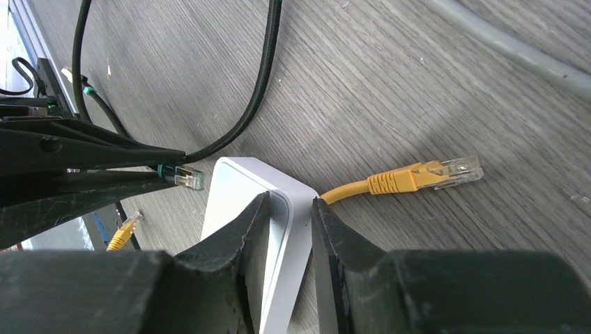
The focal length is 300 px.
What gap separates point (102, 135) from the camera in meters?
0.206

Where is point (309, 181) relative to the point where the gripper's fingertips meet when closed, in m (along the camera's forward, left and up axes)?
(0.017, -0.010, 0.010)

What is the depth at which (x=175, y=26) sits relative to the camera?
228mm

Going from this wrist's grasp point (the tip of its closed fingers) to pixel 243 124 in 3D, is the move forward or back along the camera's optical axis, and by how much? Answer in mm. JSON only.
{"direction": "forward", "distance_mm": 40}

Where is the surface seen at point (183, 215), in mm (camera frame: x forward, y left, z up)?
(254, 96, -40)

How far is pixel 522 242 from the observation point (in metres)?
0.109

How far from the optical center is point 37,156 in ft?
0.477

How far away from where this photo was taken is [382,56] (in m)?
0.133

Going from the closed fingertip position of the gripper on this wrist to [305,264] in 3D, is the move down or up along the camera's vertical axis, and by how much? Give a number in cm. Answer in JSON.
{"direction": "down", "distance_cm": 3.6}

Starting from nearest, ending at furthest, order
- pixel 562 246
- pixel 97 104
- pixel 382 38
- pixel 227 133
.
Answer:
1. pixel 562 246
2. pixel 382 38
3. pixel 227 133
4. pixel 97 104

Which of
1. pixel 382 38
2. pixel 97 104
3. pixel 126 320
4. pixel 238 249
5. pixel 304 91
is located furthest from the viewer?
pixel 97 104

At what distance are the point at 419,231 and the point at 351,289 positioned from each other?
93mm

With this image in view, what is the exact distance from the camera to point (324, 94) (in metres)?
0.154

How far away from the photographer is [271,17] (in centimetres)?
16.4

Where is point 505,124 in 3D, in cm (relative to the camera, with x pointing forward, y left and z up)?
(10.8, -7.6, 1.6)

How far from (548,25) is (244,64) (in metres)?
0.146

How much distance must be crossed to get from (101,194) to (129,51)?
16.9 cm

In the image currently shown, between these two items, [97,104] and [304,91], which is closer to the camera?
[304,91]

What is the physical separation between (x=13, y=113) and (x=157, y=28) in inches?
4.69

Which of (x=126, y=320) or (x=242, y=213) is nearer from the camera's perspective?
(x=126, y=320)

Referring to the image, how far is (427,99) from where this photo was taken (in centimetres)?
12.4

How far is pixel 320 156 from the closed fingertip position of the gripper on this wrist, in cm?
2.9

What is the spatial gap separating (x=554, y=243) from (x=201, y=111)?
21.0 cm

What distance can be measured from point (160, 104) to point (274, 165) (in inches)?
5.41

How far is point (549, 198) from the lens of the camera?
0.103 meters

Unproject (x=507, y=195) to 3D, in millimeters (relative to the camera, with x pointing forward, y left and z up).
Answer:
(110, -78, -10)

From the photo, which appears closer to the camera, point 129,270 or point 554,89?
point 129,270
